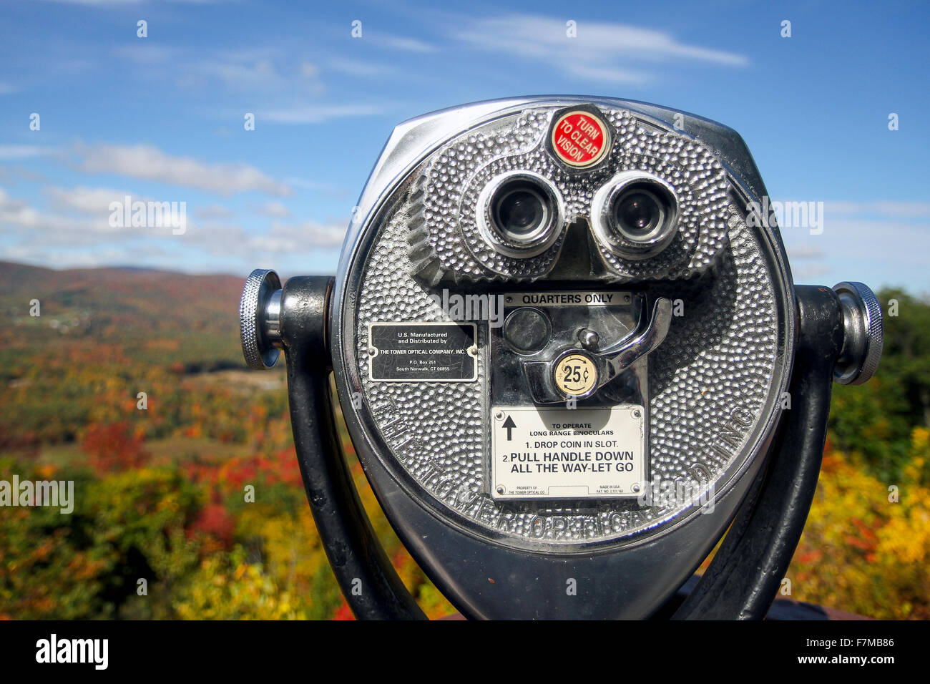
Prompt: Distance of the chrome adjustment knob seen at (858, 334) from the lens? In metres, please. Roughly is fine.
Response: 0.57 meters

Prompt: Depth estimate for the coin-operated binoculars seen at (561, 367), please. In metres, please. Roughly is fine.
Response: 0.52 meters

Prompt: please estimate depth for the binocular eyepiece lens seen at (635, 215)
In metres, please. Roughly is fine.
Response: 0.52 meters

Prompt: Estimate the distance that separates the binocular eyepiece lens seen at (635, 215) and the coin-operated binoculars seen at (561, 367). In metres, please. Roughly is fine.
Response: 0.09 meters

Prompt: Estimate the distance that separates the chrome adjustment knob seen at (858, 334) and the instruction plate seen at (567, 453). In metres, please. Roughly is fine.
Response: 0.19 meters

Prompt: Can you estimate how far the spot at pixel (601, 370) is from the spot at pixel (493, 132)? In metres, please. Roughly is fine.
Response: 0.14 meters

